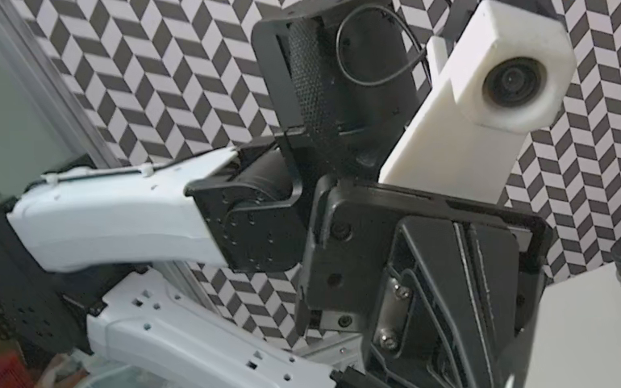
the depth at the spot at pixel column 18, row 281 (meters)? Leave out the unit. 0.454
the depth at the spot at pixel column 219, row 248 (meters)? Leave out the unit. 0.323
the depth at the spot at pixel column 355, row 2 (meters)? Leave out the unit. 0.249
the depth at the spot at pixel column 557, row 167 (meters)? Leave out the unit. 0.633
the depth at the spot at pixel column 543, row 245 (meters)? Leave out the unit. 0.198
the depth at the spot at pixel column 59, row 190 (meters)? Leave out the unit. 0.441
